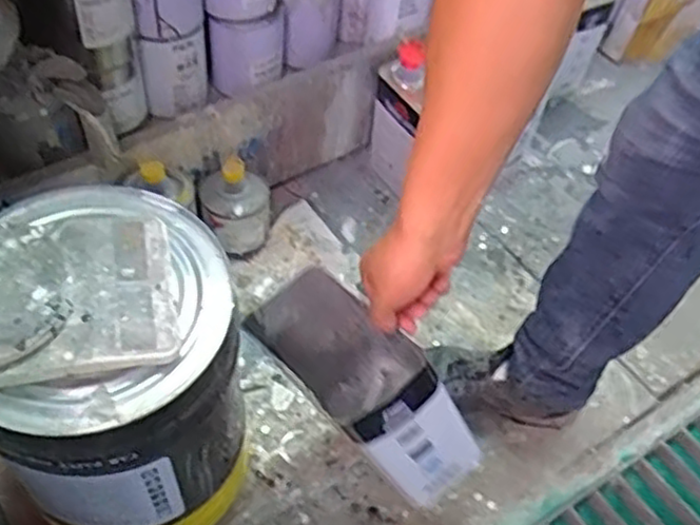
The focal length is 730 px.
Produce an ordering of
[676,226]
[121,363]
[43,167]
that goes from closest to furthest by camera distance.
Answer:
[121,363]
[676,226]
[43,167]

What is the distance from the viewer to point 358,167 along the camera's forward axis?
135.1cm

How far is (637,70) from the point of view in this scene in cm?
156.5

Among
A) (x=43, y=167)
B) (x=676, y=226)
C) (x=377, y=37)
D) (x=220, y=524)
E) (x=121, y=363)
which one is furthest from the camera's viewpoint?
(x=377, y=37)

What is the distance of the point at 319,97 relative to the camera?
3.930 ft

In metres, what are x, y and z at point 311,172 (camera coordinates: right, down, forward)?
(-0.072, -0.163, 1.342)

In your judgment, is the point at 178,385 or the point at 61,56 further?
the point at 61,56

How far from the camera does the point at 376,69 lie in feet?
4.024

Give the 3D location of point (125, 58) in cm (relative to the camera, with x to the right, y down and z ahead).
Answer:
(-31.2, -28.1, 101.6)

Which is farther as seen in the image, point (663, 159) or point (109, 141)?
point (109, 141)

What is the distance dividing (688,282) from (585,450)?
1.148ft

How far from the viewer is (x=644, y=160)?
647 mm

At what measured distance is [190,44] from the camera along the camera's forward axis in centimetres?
108.2

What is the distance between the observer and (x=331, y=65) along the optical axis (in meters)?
1.174

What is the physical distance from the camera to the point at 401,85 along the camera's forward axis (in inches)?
46.72

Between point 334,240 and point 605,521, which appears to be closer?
point 605,521

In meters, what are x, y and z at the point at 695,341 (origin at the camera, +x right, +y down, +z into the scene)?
(0.522, 0.122, 1.134)

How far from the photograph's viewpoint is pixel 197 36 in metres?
1.083

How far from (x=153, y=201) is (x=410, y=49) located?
23.58 inches

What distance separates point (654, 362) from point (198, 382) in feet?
2.514

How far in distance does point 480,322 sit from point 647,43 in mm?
735

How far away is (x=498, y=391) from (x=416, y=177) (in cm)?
48.9

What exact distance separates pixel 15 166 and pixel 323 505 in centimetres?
63.1
